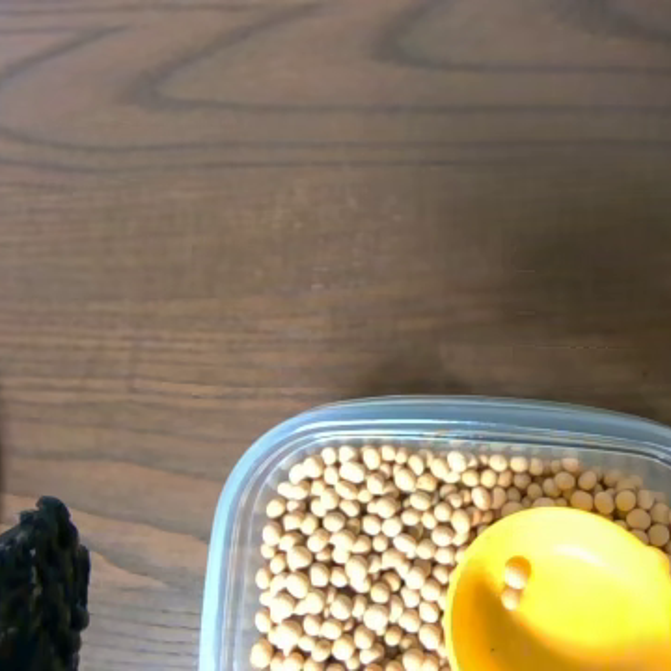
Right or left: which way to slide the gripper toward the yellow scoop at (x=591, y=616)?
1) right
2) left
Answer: 1) right
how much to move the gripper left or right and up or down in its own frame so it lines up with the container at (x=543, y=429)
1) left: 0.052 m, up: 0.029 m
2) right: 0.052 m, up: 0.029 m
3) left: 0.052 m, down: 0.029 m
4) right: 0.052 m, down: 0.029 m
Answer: 4) right: 0.052 m, down: 0.029 m
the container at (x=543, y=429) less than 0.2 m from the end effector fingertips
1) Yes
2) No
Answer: 1) Yes
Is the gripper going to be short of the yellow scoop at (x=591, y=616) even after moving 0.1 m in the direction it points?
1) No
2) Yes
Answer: 1) No
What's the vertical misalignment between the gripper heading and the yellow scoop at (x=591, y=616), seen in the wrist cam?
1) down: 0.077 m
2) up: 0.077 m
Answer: 1) down: 0.077 m
